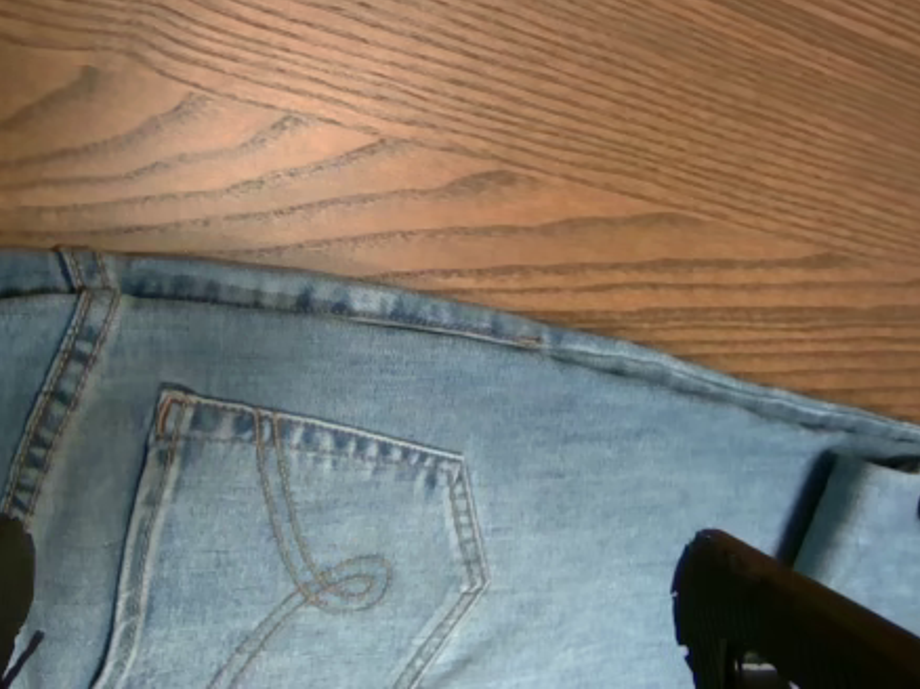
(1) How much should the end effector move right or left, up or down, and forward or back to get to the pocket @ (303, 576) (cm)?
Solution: Left: 2.0 cm, down: 12.5 cm, forward: 11.1 cm.
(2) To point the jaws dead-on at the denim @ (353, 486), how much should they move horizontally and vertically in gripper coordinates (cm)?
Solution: Left: 0.2 cm, down: 9.7 cm.
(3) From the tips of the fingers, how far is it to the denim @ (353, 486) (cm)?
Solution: 16.1 cm.
